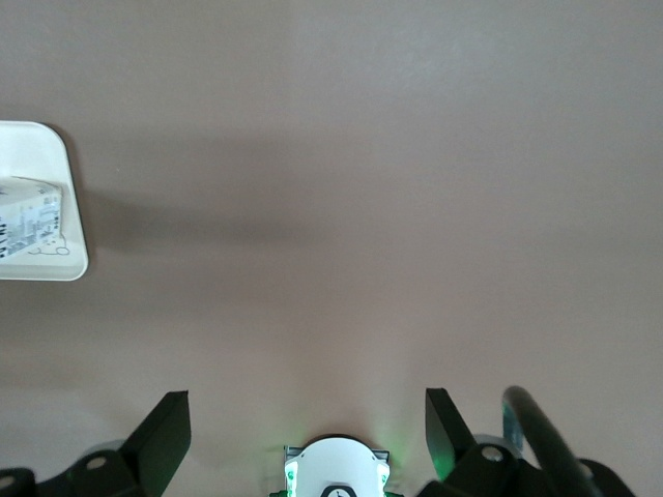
distance from camera to pixel (111, 397)?
[a] 0.67 meters
[b] 1.38 meters
[c] 0.33 meters
[a]
Could you estimate how far pixel (526, 21) is from the camera?
[a] 0.46 meters
[b] 1.21 meters
[c] 1.95 meters
[d] 0.75 meters
[a]
Quick one: depth of pixel (608, 17)?
[a] 0.76 meters
[b] 0.46 meters
[c] 0.28 meters
[d] 1.24 meters
[b]
What's the range from the camera to pixel (98, 330)?
[a] 0.07 meters
[b] 0.30 meters
[c] 0.15 meters
[d] 0.62 meters
[d]
Estimate how far from the lens pixel (294, 404) is.
[a] 0.67 meters
[b] 0.22 meters
[c] 0.38 meters
[d] 1.19 meters
[a]
the depth at pixel (430, 319)?
[a] 1.35 meters
[b] 0.61 meters
[b]
how far away is pixel (402, 382) from the camera in this shot
[a] 0.66 meters
[b] 0.33 meters
[a]
